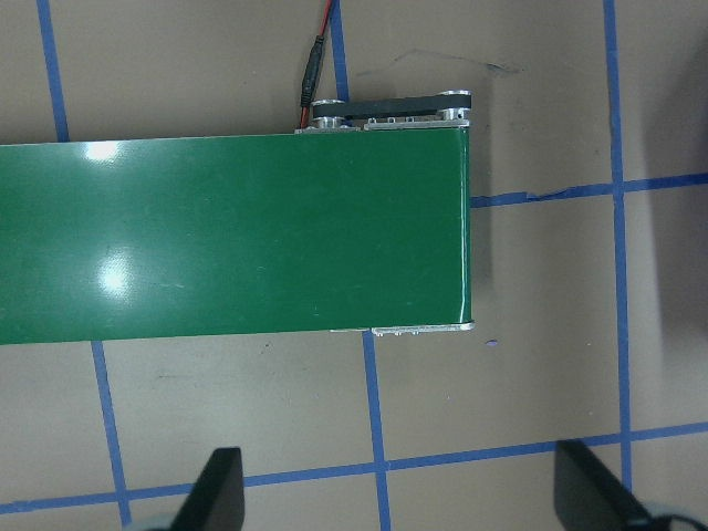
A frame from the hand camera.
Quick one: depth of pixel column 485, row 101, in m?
About 0.45 meters

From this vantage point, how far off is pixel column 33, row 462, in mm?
About 474 millimeters

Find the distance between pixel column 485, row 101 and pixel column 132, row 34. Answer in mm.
About 307 millimeters

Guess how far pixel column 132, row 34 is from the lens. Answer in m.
About 0.43 meters

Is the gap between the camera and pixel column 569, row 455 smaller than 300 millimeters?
Yes

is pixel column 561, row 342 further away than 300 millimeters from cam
Yes

